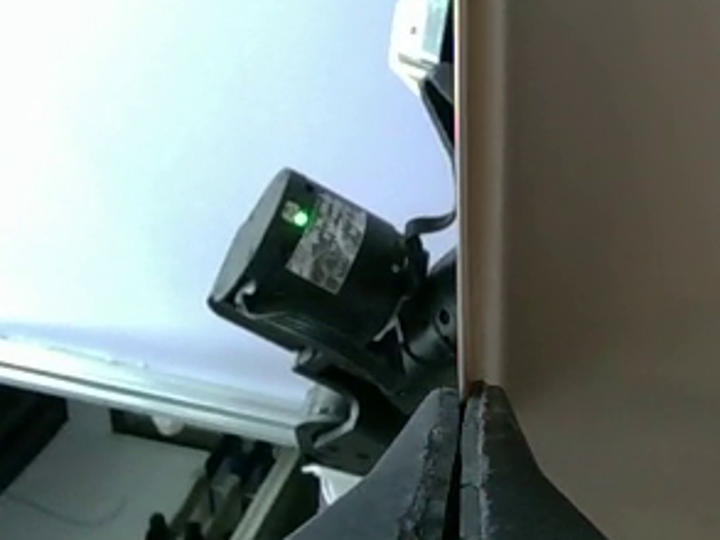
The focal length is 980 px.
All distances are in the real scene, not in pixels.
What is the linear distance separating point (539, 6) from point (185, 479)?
85.22 inches

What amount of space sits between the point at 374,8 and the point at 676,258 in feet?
1.849

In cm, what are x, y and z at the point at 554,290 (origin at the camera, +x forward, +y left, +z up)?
(13.8, -2.8, -0.3)

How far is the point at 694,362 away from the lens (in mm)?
141

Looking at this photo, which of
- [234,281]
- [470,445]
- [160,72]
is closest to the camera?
[470,445]

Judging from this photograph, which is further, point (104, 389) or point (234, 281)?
point (104, 389)

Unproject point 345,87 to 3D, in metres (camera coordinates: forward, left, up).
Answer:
(0.696, 0.009, 0.129)

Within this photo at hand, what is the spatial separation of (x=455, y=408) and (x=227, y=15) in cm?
61.3

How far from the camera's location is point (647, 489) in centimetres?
15.4

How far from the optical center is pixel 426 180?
0.708 m

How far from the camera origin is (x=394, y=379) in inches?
15.33

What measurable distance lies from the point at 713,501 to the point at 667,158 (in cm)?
6.3

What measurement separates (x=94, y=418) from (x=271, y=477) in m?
0.483

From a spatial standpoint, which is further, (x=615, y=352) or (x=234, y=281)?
(x=234, y=281)

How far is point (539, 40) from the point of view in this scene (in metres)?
0.122

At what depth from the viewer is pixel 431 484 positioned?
0.101 m

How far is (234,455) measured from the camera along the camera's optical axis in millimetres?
2262

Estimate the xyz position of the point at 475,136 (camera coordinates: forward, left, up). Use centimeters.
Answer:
(12.8, -1.5, 1.8)

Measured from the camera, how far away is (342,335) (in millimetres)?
372

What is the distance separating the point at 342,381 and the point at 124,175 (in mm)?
435

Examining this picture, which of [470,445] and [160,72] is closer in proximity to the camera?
[470,445]

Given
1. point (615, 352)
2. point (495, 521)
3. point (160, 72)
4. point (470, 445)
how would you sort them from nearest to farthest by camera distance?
1. point (495, 521)
2. point (470, 445)
3. point (615, 352)
4. point (160, 72)

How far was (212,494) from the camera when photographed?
214.6 centimetres
